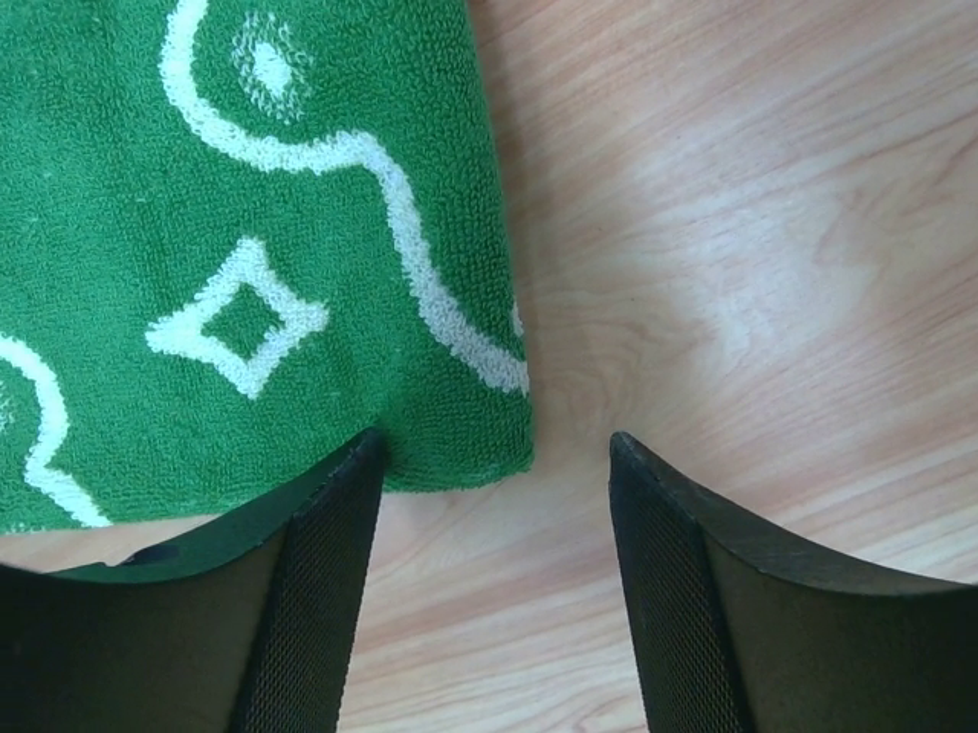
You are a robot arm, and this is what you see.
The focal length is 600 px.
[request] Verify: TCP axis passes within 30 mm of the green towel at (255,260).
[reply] no
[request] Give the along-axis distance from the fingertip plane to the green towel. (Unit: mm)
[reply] 27
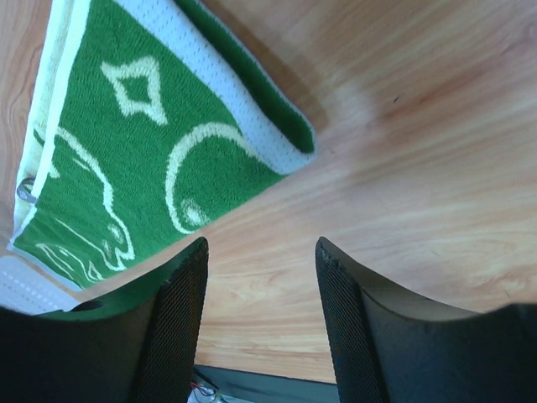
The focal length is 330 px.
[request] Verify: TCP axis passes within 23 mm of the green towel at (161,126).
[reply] no
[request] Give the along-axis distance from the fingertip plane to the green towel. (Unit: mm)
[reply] 52
